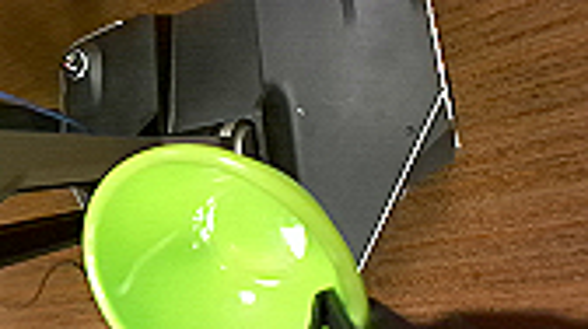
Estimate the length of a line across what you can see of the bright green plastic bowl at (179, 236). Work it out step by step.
Actual size: about 10.9 cm
Edges: (85, 236), (337, 236)
Apparent size = 337 - 85 = 252 px
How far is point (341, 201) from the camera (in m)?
0.405
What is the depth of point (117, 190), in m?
0.139
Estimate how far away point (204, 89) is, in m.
0.528
